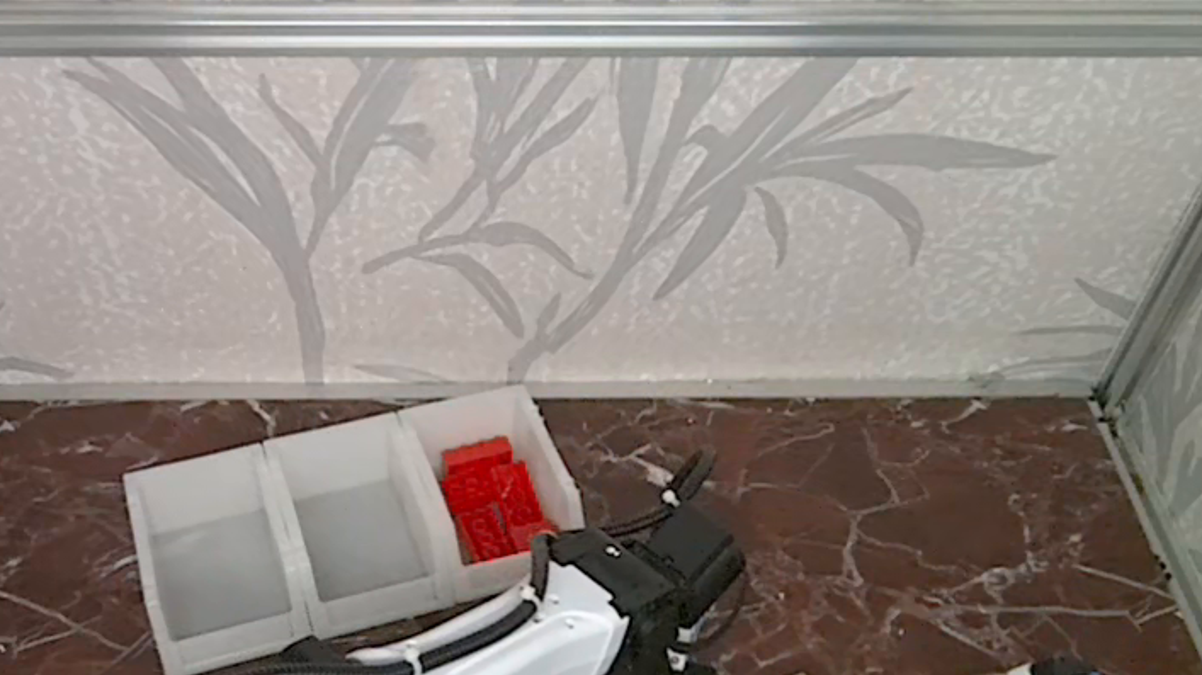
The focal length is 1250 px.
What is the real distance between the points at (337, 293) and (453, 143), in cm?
19.6
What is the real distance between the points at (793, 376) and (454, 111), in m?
0.46
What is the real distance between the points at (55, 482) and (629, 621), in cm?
66.2
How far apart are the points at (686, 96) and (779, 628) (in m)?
0.45
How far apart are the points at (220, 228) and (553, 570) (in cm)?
56.5
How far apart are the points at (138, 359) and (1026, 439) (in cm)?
86.8
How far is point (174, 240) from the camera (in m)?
1.14
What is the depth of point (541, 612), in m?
0.69
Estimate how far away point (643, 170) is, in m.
1.09
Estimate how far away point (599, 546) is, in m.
0.76
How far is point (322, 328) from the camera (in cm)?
121.7
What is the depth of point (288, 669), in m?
0.62
